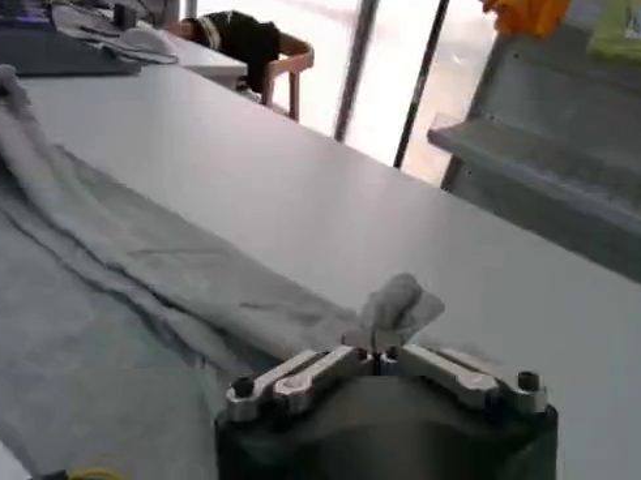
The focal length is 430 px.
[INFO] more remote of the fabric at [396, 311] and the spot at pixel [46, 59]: the spot at pixel [46, 59]
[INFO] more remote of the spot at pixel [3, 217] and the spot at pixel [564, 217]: the spot at pixel [564, 217]
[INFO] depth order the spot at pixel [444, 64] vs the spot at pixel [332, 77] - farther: the spot at pixel [332, 77]
